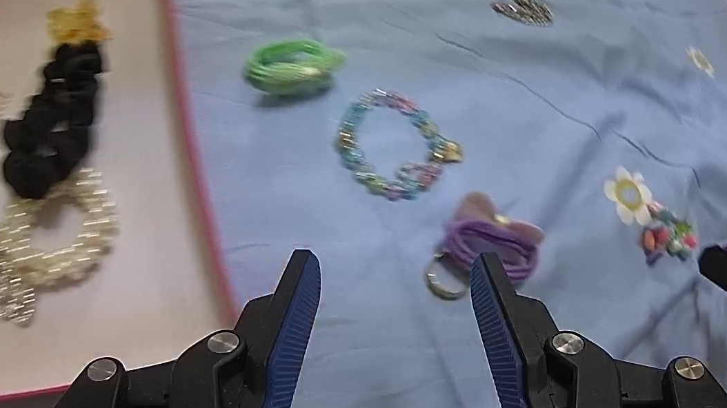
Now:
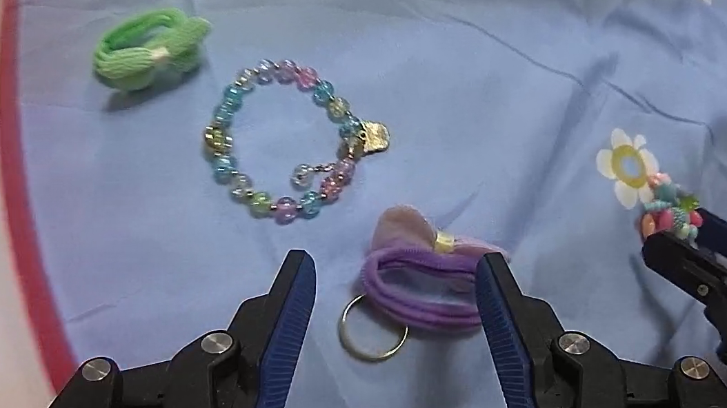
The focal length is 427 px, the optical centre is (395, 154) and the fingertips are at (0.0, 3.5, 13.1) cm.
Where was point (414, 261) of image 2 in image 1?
[483, 231]
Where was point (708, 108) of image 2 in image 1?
[698, 158]
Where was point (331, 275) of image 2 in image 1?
[421, 238]
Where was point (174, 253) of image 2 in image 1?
[313, 212]
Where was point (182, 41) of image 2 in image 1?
[326, 65]
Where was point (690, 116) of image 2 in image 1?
[681, 162]
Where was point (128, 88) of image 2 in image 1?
[277, 93]
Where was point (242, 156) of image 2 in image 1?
[363, 152]
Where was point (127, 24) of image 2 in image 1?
[274, 45]
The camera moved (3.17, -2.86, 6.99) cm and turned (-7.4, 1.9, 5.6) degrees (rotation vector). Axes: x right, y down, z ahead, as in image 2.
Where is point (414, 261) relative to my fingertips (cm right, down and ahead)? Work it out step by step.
Same point in image 1: (483, 231)
Lens distortion: small
Without the rotation = (483, 231) rotated by (7.4, -1.9, -5.6) degrees = (472, 167)
Parallax in y = 167 − 261 = -94 px
Pixels from centre = 167 − 154 = 13 px
Depth = (focal length × move down − pixels from centre × move ahead) / parallax = (427 × (-2.86) − 13 × 6.99) / (-94) = (-1221.22 − 90.87) / (-94) = -1312.09 / (-94) = 14.0 cm
Right of the camera = (x − centre x) × depth / focal length = (414 − 395) × 14.0 / 427 = 0.6 cm
Down from the camera = (y − centre y) × depth / focal length = (261 − 154) × 14.0 / 427 = 3.5 cm
Offset = (right, down, depth) − fingertips = (0.6, 3.5, 14.0) − (0.0, 3.5, 13.1) = (0.6, 0.0, 0.9) cm
Between the fingers? maybe
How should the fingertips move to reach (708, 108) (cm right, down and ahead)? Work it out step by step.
Same point in image 1: (698, 158)
Lens distortion: too large to triangulate
Depth ≈ 22.7 cm
Right of the camera ≈ 20.9 cm
Down from the camera ≈ -3.1 cm
Offset = (right, down, depth) − fingertips = (20.9, -3.1, 22.7) − (0.0, 3.5, 13.1) = (20.9, -6.6, 9.6) cm
Between the fingers? no
